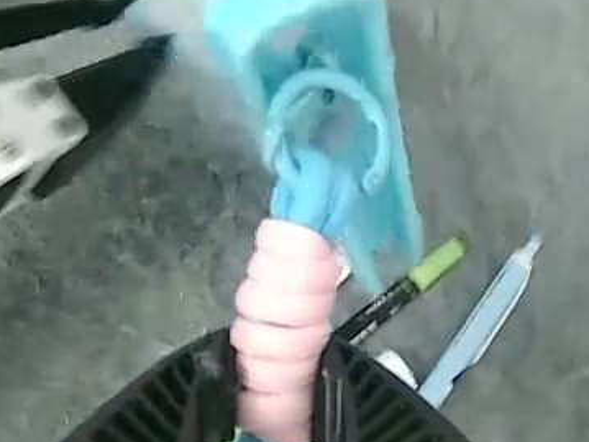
(1) Distance of the green-capped pen at x=402, y=286 from the lens? Use a full sentence.
Solution: From the lens, the green-capped pen at x=402, y=286 is about 30.3 centimeters away.
(2) For this image, determine the depth of the light blue pen at x=483, y=313. Use a full sentence.
Solution: The distance from the camera to the light blue pen at x=483, y=313 is 30.7 centimeters.
(3) Check whether the spot at x=452, y=94 lies at a greater depth than the spot at x=317, y=201.
Solution: Yes.
(4) What's the range from the camera to the spot at x=553, y=165? Use a full sentence.
Solution: As far as I can tell, the spot at x=553, y=165 is 32.2 centimeters from the camera.
(5) Which is nearer to us in this shot, the spot at x=566, y=413 or the spot at x=161, y=428? Use a full sentence.
Solution: From the camera's viewpoint, the closer of the spot at x=566, y=413 and the spot at x=161, y=428 is the spot at x=161, y=428.
(6) Camera distance of the spot at x=458, y=290? Use a full sentence.
Solution: Relative to the camera, the spot at x=458, y=290 sits at a depth of 31.1 centimeters.
(7) Estimate the real-world distance between the light blue pen at x=483, y=313 and the green-capped pen at x=402, y=286. Use a full sentence.
Solution: The real-world distance between the light blue pen at x=483, y=313 and the green-capped pen at x=402, y=286 is approximately 3.7 centimeters.
(8) How far away does the spot at x=566, y=280 sit from the point where this was shot? Use a full sentence.
Solution: The depth of the spot at x=566, y=280 is 31.8 centimeters.
